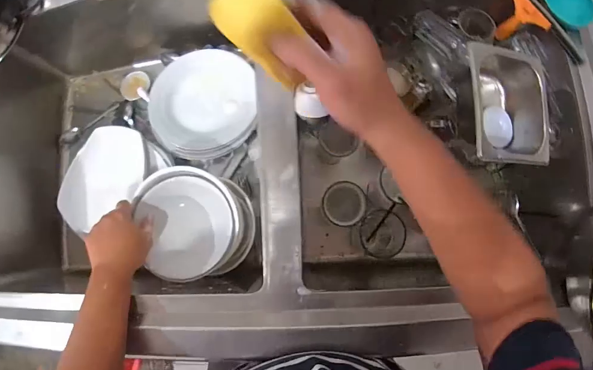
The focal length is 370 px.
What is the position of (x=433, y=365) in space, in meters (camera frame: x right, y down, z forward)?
(0.600, 0.719, 1.342)

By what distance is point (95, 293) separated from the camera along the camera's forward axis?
1.304ft

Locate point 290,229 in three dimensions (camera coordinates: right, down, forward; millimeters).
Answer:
(-7, 54, 455)

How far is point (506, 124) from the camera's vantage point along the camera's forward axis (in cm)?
58.3

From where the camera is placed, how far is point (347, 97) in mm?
279

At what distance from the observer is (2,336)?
0.417 m

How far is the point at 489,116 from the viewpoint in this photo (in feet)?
1.937

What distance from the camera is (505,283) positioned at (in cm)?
28.5

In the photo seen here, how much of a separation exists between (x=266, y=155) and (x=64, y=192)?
18.88 inches

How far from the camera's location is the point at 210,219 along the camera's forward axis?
0.592 metres

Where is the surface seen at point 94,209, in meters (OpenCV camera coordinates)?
(-0.405, 0.036, 0.666)

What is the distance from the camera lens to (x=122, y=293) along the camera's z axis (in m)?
0.417

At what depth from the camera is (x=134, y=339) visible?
45.5 centimetres
